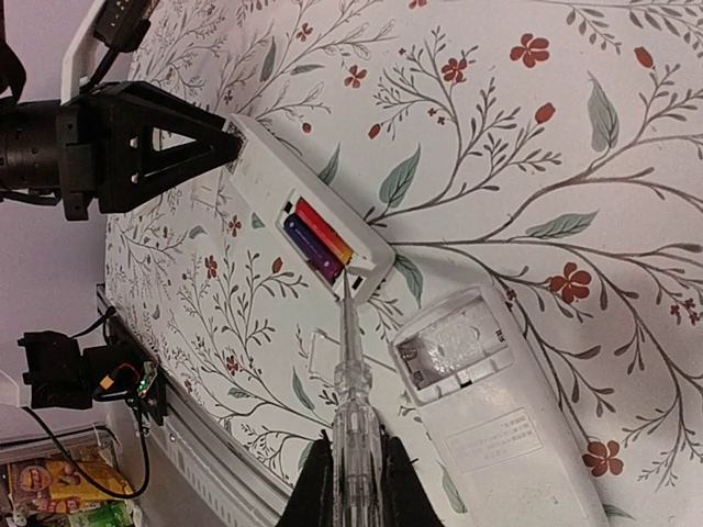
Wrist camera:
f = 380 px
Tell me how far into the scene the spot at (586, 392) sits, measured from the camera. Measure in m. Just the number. 0.12
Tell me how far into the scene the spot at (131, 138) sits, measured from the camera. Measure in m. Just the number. 0.17
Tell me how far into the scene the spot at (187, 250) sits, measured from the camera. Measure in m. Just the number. 0.30
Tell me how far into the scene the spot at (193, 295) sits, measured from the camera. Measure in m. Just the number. 0.30
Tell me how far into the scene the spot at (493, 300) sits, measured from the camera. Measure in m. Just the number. 0.13
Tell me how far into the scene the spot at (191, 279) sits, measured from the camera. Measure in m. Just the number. 0.30
